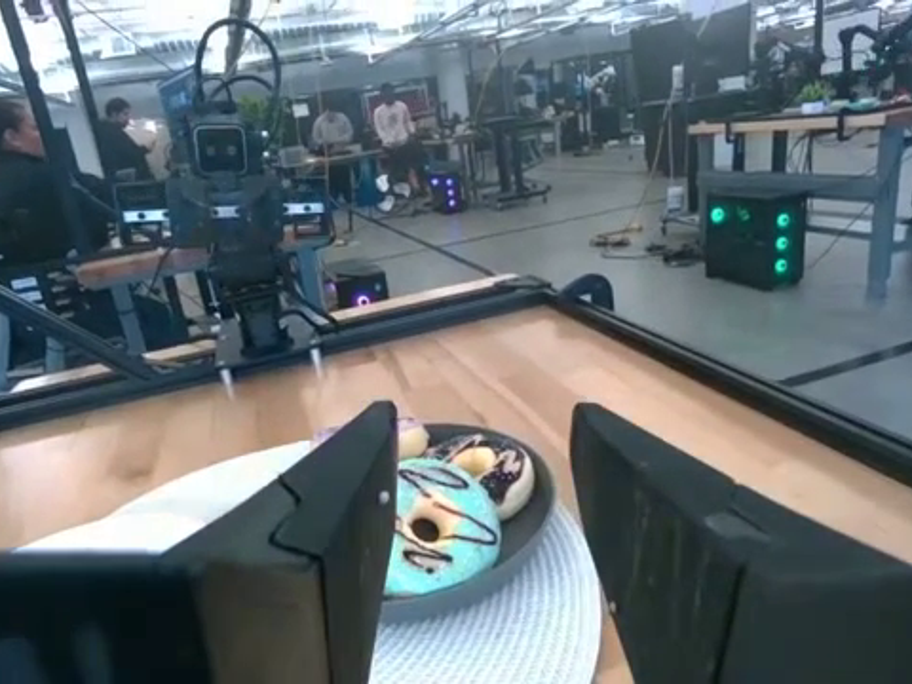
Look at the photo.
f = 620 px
The Euclidean distance from the gripper fingertips to the round pale woven placemat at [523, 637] is 22.7 cm.
To center the dark grey plate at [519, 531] on the tool axis, the gripper moves 4.8 cm right and 17.4 cm down.
Moving straight along its axis, the tool tip reaches the level of the dark grey plate after 20.0 cm.
